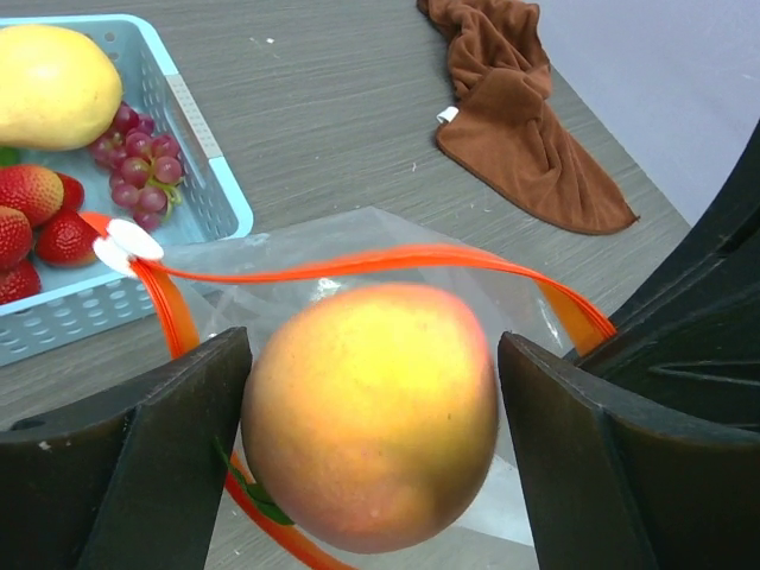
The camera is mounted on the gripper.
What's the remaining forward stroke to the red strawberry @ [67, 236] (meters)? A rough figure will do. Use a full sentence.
The gripper's remaining advance to be level with the red strawberry @ [67, 236] is 0.13 m.
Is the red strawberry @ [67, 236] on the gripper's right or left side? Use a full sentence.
In this image, the red strawberry @ [67, 236] sits on the gripper's left.
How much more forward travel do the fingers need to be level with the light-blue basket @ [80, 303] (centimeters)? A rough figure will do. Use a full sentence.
The remaining forward travel before the fingers are even with the light-blue basket @ [80, 303] is 8 cm.
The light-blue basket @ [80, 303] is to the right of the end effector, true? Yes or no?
No.
